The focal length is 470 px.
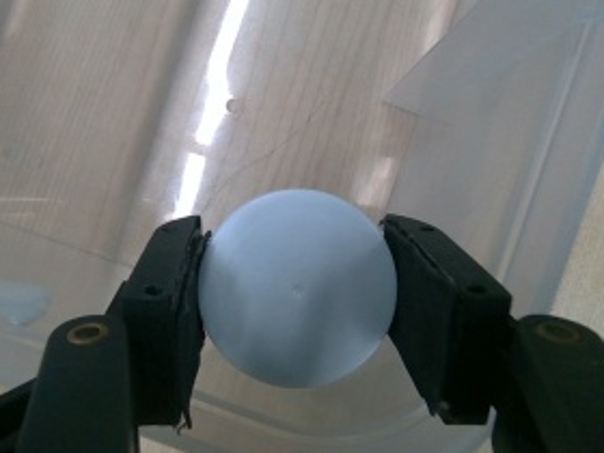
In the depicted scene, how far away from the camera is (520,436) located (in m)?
0.070

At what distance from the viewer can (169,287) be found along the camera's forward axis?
74 millimetres

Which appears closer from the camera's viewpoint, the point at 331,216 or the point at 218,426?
the point at 331,216

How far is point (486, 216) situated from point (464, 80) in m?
0.052

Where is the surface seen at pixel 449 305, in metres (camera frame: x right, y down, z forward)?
(0.023, 0.012, 0.077)

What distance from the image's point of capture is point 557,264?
0.190m

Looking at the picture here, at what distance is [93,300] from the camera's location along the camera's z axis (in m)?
0.175

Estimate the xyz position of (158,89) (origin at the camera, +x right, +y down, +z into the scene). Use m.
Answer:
(-0.055, -0.053, 0.175)

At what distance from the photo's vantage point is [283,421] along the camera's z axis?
183mm

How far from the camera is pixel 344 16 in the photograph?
0.593ft

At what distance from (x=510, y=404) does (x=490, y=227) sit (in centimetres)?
12.4

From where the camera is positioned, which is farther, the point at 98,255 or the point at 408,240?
the point at 98,255

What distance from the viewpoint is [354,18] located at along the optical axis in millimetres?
181

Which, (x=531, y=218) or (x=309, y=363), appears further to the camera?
(x=531, y=218)

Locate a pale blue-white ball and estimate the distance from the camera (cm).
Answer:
[298,287], 8.9 cm

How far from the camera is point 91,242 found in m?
0.174
